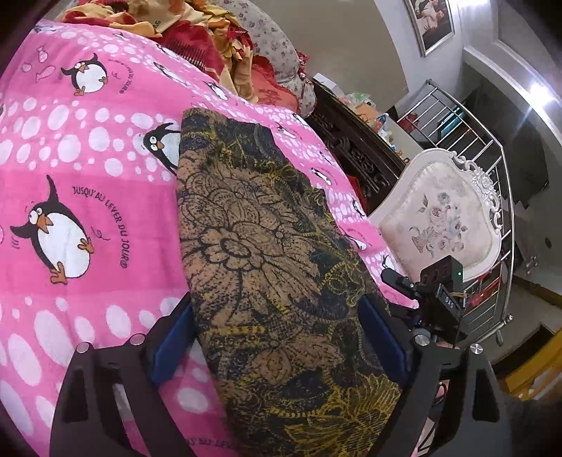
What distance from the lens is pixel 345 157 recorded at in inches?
44.22

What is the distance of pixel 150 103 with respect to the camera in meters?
0.126

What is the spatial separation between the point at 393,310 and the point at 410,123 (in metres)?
2.386

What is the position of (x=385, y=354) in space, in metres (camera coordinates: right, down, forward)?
(0.048, 0.054, 0.080)

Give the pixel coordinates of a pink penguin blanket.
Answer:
[70, 169]

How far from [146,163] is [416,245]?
0.754 meters

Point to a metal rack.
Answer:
[492, 176]

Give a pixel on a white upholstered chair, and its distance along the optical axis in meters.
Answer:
[443,218], 0.579 meters

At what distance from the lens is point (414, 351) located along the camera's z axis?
0.067m

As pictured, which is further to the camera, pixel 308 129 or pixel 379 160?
pixel 379 160

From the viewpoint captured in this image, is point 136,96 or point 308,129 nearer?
point 136,96

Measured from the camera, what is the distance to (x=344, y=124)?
1110mm

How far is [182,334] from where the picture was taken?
0.258 feet

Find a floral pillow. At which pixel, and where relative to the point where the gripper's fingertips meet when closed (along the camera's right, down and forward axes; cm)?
(278,53), offset (-1.5, -83.9, 57.0)

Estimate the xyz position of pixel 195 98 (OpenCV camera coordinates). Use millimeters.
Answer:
(-90, -143, 180)

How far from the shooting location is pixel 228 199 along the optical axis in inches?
5.59

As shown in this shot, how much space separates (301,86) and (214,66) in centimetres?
58.5

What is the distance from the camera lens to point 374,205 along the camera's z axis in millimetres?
1014

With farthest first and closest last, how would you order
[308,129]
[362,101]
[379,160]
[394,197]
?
[362,101] → [379,160] → [394,197] → [308,129]

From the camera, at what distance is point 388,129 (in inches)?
67.20

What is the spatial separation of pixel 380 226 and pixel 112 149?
2.420 feet
